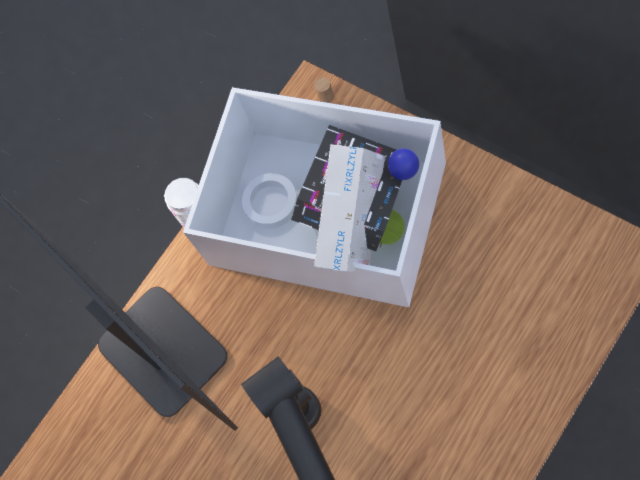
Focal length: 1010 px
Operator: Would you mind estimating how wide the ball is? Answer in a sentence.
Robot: From the image, the width of the ball is estimated at 0.05 m.
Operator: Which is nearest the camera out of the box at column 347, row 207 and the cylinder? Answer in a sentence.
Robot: Checking the box at column 347, row 207 against the cylinder, the one with less depth is the box.
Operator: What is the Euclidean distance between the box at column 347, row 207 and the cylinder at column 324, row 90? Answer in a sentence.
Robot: The real-world distance between the box at column 347, row 207 and the cylinder at column 324, row 90 is approximately 0.41 m.
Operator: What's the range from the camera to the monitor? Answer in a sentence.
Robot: The camera sees the monitor at a depth of 1.92 m.
